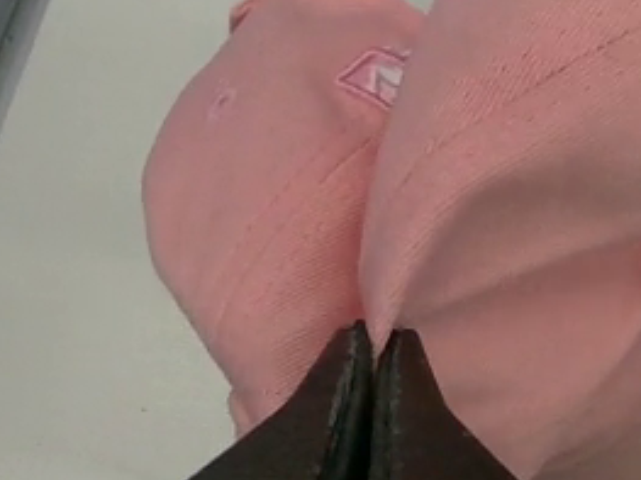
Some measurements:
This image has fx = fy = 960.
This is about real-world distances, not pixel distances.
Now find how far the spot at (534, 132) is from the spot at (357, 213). approximately 3.1 cm
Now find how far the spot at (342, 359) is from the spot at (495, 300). approximately 3.5 cm
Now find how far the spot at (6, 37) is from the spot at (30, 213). approximately 12.2 cm
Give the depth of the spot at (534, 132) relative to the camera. approximately 13.8 cm
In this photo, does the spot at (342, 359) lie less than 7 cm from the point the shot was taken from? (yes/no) no
